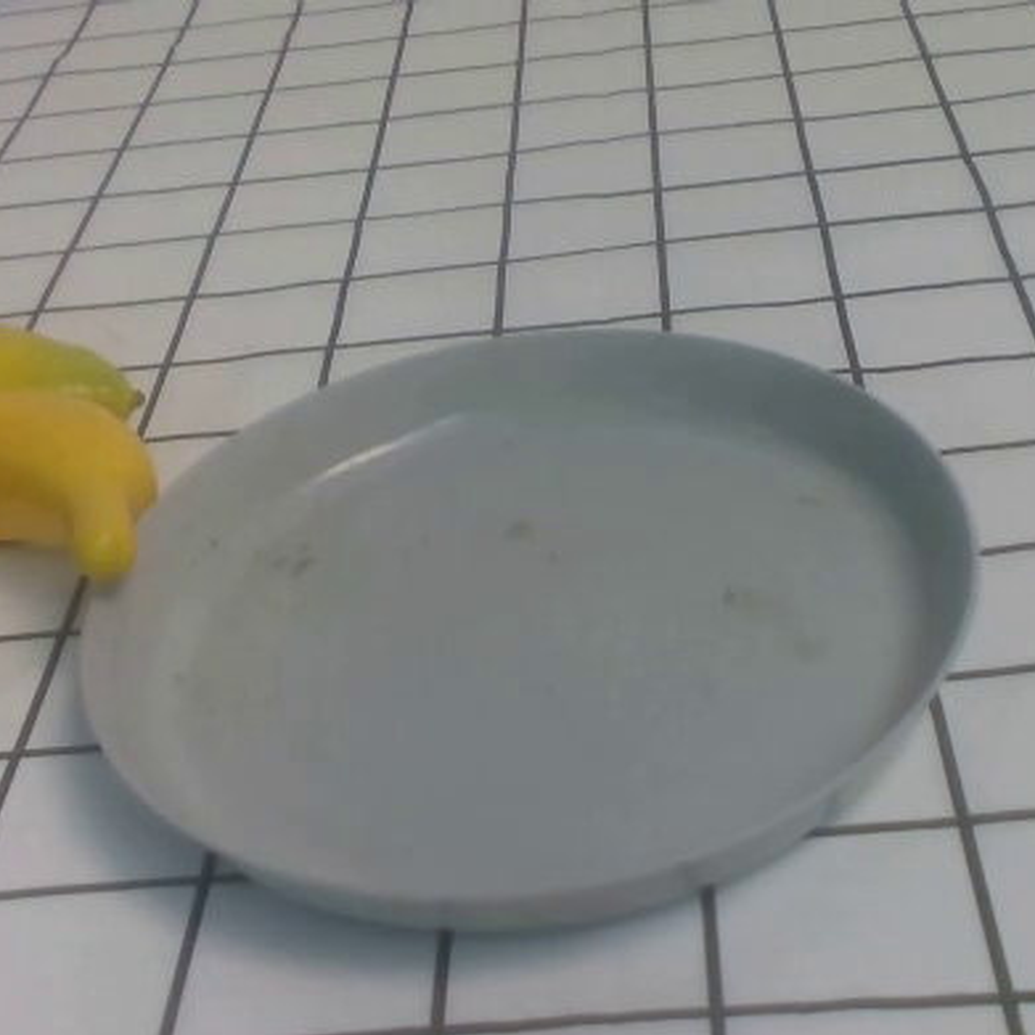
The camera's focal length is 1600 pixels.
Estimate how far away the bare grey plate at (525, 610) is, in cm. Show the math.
Physical span ≈ 18.6 cm
Opposite edges: (82, 695), (976, 568)
Span in the image = √((976 − 82)² + (695 − 568)²) = 903 px
Depth = focal length × physical span ÷ span in the image = 1600 × 18.6 ÷ 903 = 33.0 cm
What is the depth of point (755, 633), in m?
0.345
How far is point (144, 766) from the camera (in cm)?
32.4
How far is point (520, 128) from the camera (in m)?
0.571
